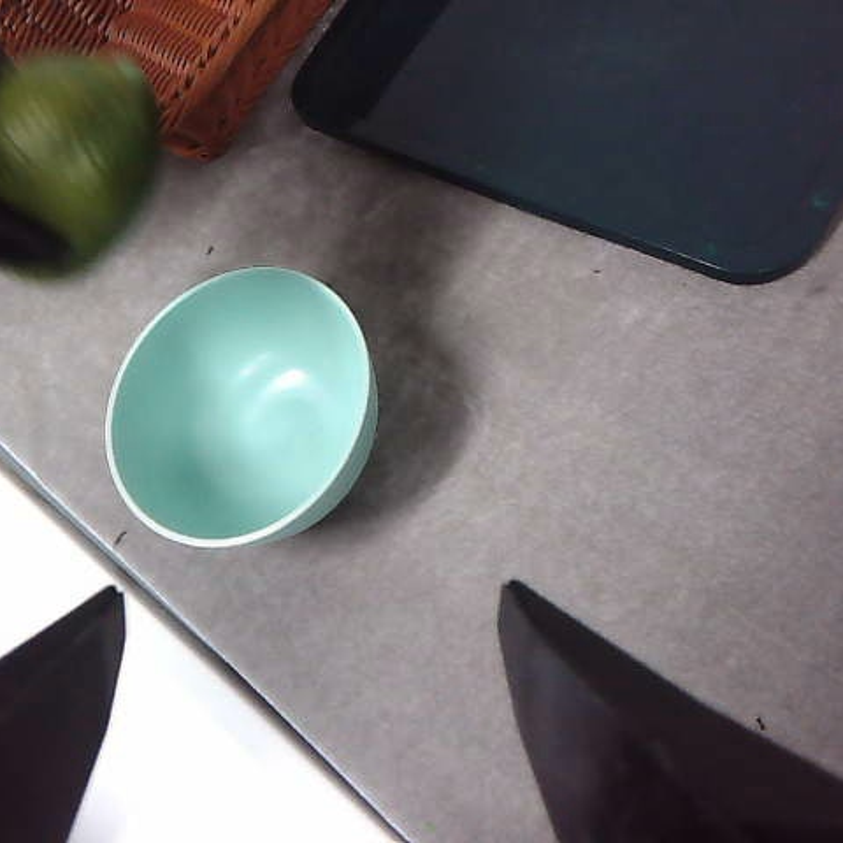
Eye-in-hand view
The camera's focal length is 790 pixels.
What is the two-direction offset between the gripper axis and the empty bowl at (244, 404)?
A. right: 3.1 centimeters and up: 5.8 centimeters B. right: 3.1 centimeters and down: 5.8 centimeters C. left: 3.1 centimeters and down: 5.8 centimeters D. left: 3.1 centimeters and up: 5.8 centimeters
C
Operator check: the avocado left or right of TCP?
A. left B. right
A
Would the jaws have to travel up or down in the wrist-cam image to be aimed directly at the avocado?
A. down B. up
B
